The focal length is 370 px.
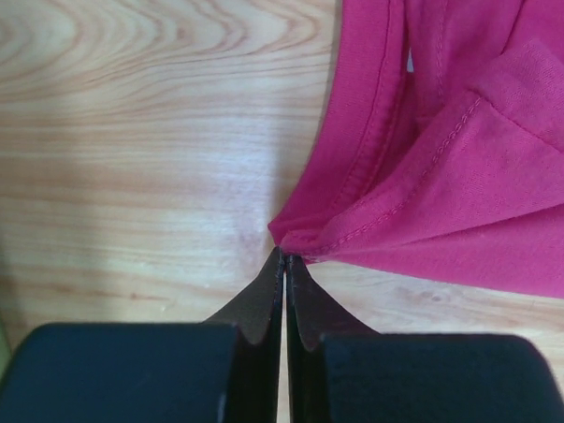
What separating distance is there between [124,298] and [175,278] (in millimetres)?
31

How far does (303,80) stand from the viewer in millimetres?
152

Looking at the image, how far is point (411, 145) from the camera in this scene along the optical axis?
14.9 cm

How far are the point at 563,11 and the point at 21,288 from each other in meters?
0.279

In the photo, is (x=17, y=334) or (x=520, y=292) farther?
(x=17, y=334)

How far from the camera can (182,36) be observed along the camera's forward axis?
0.151 m

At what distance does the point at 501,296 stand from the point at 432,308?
3.3 cm

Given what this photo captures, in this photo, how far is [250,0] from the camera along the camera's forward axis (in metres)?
0.145

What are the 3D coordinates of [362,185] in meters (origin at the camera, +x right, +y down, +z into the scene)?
(0.034, -0.011, 0.154)

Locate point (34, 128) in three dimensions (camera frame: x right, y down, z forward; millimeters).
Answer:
(-115, -38, 169)

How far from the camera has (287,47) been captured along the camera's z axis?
14.9 centimetres

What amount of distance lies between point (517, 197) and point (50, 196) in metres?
0.207

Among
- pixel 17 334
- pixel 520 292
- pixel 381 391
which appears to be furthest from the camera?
pixel 17 334

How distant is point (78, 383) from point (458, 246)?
0.491ft

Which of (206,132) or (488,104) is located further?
(206,132)

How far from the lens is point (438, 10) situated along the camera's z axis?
0.136 m

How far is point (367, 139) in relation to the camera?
151mm

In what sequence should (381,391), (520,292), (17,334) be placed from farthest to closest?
(17,334) > (520,292) > (381,391)

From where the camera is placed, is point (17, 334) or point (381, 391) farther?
point (17, 334)

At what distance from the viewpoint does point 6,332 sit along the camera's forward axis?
202 mm

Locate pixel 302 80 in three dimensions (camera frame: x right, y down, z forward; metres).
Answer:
(0.009, -0.055, 0.152)

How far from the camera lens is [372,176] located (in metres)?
0.153

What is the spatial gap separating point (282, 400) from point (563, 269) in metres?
0.144
